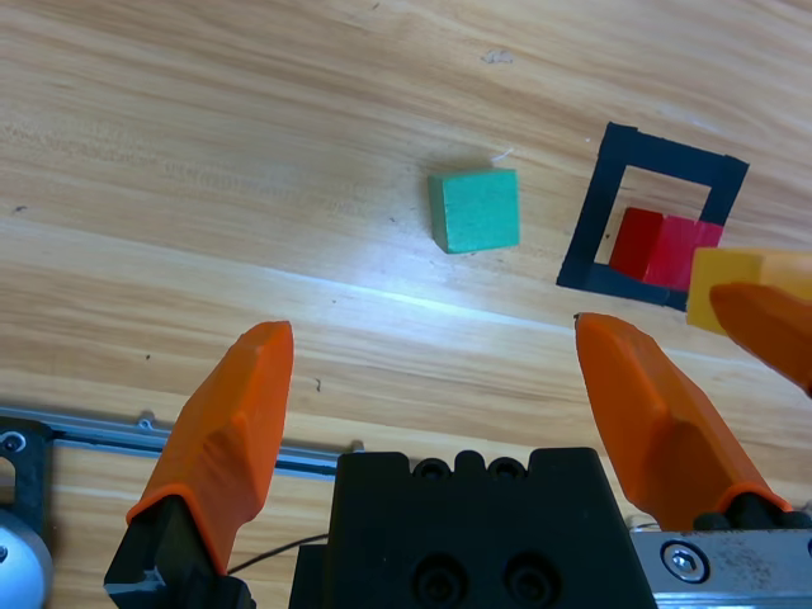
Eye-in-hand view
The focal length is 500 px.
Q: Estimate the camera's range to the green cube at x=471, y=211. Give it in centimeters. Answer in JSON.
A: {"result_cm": 26.0}
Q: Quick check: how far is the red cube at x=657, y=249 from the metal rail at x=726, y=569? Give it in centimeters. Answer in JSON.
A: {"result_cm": 24.7}
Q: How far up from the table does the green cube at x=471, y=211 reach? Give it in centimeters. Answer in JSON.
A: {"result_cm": 4.1}
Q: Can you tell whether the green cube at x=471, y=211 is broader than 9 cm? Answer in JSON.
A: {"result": false}
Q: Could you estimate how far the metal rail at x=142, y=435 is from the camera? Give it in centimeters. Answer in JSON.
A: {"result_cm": 30.5}
